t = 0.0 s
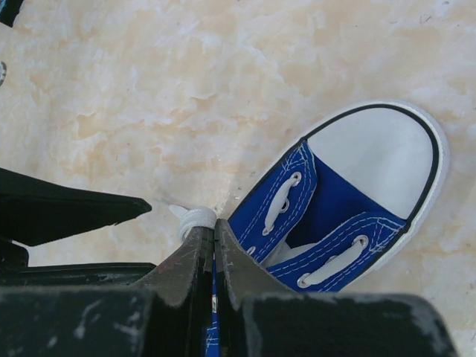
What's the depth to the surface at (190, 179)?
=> about 0.273 m
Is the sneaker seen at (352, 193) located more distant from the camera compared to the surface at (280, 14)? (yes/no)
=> no
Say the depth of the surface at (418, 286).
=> about 0.193 m
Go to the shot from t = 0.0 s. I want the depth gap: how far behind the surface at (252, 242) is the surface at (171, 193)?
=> about 0.084 m
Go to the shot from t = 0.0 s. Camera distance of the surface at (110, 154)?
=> about 0.318 m
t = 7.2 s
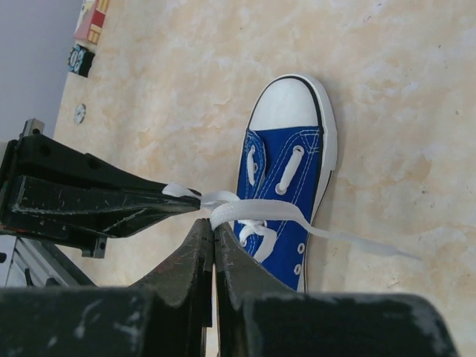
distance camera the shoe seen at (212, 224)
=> about 0.133 m
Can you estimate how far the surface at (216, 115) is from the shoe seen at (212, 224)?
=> about 0.267 m
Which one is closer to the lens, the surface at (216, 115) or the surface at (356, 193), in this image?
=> the surface at (356, 193)
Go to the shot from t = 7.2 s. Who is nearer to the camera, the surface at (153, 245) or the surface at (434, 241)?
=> the surface at (434, 241)
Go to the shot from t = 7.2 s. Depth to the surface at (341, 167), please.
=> about 0.284 m
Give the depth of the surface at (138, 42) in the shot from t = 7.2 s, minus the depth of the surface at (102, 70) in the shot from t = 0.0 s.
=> 0.164 m
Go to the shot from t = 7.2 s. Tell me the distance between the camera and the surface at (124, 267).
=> about 0.454 m
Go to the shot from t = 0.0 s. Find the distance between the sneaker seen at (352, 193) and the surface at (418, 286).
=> about 0.074 m
